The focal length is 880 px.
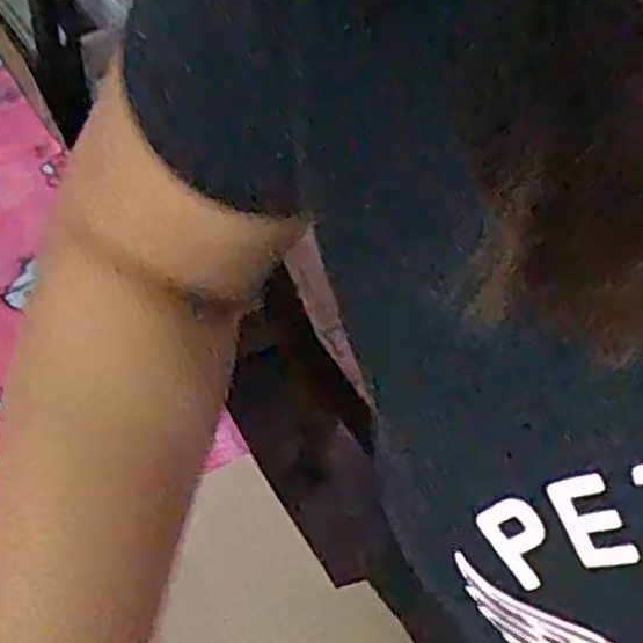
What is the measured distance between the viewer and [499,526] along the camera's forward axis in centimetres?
23.2

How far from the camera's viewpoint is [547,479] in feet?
0.721

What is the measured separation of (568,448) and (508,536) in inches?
1.28

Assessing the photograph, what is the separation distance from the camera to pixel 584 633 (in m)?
0.229

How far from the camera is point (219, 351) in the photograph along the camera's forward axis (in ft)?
1.114

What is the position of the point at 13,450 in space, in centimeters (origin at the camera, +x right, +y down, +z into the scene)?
(-11.0, 4.6, 30.5)

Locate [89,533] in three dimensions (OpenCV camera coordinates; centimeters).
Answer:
(-8.6, 7.9, 31.6)

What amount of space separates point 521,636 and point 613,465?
6.4cm

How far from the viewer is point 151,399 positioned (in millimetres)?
325

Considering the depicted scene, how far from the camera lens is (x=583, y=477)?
21.4 centimetres

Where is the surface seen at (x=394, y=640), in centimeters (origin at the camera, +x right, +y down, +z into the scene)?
(4.8, 21.1, 57.4)

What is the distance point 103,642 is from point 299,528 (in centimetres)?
27.4

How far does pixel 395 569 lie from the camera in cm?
58.2

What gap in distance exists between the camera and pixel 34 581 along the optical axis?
0.308m

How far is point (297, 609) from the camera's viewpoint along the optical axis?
0.569m
